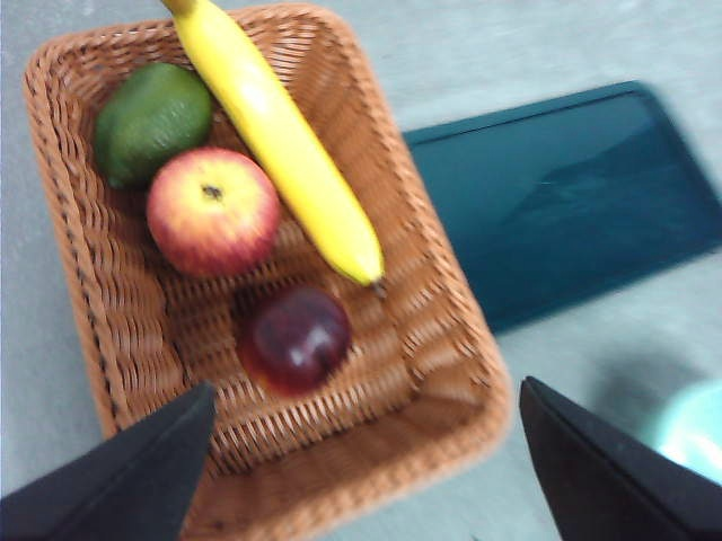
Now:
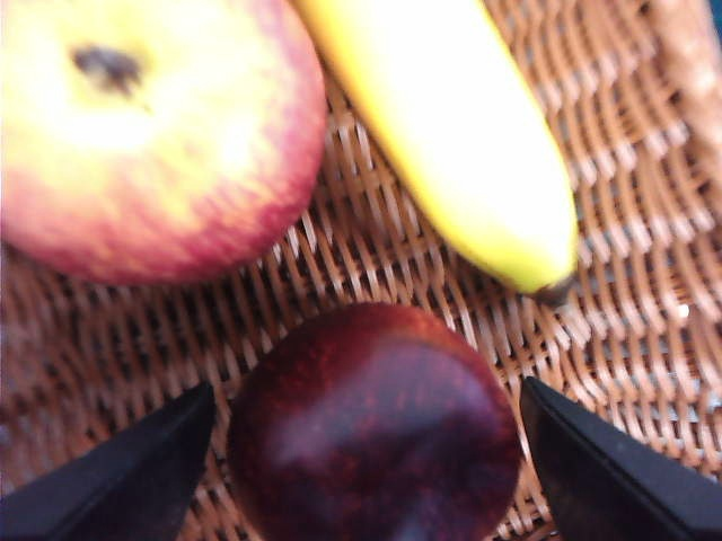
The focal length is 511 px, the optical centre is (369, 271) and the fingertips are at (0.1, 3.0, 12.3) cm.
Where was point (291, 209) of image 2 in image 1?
[265, 242]
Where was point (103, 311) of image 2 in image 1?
[180, 303]
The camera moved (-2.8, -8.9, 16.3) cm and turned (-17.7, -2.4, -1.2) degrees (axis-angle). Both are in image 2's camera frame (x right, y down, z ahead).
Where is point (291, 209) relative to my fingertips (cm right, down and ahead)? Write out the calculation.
Same point in image 1: (265, 242)
Lens distortion: small
With the camera's turn undone = (265, 242) rotated by (17.7, 2.4, 1.2) degrees = (283, 74)
Disparity in y = 74 - 209 = -135 px
Pixels from centre = 74 - 271 = -197 px
Depth = (focal length * move down - pixels from centre * move ahead) / disparity = (511 * (-8.9) - (-197) * 16.3) / (-135) = (-4547.9 - (-3211.1)) / (-135) = -1336.8 / (-135) = 9.9 cm
Right of the camera = (x - centre x) * depth / focal length = (291 - 369) * 9.9 / 511 = -1.5 cm
Down from the camera = (y - centre y) * depth / focal length = (209 - 271) * 9.9 / 511 = -1.2 cm
From the fingertips = (right, down, depth) - fingertips = (-1.5, -1.2, 9.9) - (0.1, 3.0, 12.3) = (-1.6, -4.2, -2.4) cm
Between the fingers? no
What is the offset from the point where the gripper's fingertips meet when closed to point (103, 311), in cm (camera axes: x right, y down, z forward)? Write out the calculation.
Same point in image 1: (180, 303)
Lens distortion: small
With the camera's turn undone = (180, 303) rotated by (17.7, 2.4, 1.2) degrees = (200, 139)
Disparity in y = 139 - 311 = -172 px
Pixels from centre = 139 - 271 = -132 px
Depth = (focal length * move down - pixels from centre * move ahead) / disparity = (511 * (-8.9) - (-132) * 16.3) / (-172) = (-4547.9 - (-2151.6)) / (-172) = -2396.3 / (-172) = 13.9 cm
Right of the camera = (x - centre x) * depth / focal length = (103 - 369) * 13.9 / 511 = -7.2 cm
Down from the camera = (y - centre y) * depth / focal length = (311 - 271) * 13.9 / 511 = 1.1 cm
From the fingertips = (right, down, depth) - fingertips = (-7.2, 1.1, 13.9) - (0.1, 3.0, 12.3) = (-7.3, -1.9, 1.6) cm
Between the fingers? no
